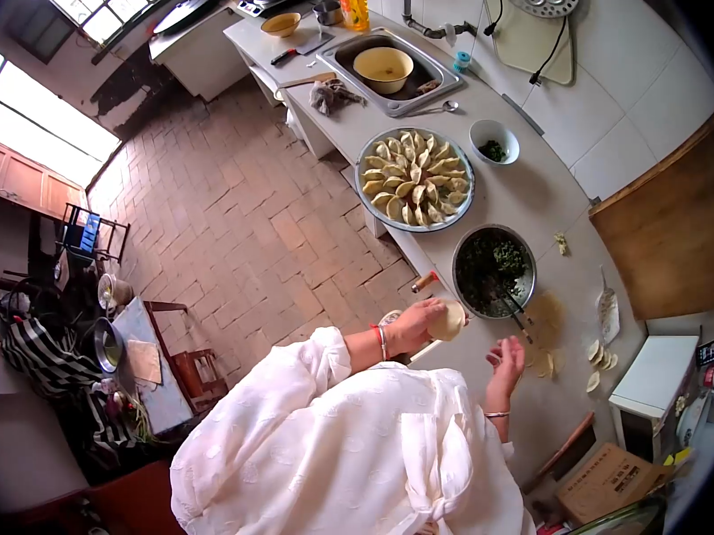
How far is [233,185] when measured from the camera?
5.142 feet

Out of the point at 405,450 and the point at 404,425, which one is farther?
the point at 404,425

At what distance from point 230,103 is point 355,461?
2419 mm

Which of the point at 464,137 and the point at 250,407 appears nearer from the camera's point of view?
the point at 250,407

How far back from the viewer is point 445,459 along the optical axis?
0.196m

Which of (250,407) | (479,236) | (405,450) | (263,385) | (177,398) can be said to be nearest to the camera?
(405,450)

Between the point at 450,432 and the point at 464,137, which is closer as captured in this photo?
the point at 450,432

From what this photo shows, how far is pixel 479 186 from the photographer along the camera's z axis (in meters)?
0.669

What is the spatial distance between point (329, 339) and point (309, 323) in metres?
0.976

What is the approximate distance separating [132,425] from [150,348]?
1.774 ft

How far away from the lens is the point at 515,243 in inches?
22.81

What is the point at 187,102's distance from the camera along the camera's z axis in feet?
5.737

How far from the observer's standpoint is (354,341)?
440mm

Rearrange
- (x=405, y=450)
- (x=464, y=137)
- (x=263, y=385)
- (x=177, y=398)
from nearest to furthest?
(x=405, y=450) → (x=263, y=385) → (x=464, y=137) → (x=177, y=398)

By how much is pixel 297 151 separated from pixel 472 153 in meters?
1.180

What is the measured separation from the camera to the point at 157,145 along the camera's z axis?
72.43 inches

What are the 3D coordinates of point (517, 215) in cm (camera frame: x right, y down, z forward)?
(43.9, -14.0, 64.8)

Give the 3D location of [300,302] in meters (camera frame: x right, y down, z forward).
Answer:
(-0.293, 0.183, 1.398)

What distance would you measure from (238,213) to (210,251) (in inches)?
11.72

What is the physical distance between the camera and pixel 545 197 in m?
0.631

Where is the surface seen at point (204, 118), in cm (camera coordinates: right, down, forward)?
(-125.0, -124.8, 177.5)

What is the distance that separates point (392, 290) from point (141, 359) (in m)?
1.351

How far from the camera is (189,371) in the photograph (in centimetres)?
114.9
